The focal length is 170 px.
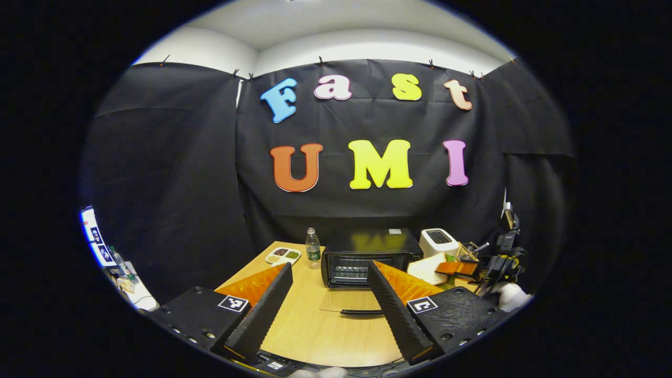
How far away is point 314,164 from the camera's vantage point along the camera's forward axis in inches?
34.51

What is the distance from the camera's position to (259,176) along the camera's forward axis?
35.91 inches

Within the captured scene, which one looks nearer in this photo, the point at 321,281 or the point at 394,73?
the point at 321,281

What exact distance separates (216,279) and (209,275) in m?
0.058

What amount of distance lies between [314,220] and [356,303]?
0.551m

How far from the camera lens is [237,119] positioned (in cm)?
83.6

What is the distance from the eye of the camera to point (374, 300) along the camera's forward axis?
437mm

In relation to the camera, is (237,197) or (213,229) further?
(237,197)

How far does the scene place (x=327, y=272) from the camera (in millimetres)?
505

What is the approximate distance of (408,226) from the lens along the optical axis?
82.2cm

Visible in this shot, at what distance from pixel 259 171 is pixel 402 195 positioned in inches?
31.97

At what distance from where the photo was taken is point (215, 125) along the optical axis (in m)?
0.699

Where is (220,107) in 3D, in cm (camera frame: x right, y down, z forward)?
(-68.2, -58.2, 69.5)

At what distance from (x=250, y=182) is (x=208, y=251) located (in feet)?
1.764

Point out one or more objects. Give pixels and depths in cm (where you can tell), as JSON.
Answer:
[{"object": "water bottle", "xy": [313, 247]}, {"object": "divided dish", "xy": [282, 256], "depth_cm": 71.4}, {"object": "sandwich", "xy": [428, 268]}, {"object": "wooden table", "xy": [315, 336]}, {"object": "handle", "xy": [361, 312], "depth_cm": 38.0}, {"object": "black electric oven", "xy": [361, 257], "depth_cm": 46.5}]

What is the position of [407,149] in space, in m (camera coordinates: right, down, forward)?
(0.379, -0.263, 0.797)

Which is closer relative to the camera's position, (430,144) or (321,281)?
(321,281)

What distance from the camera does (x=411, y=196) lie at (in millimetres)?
811
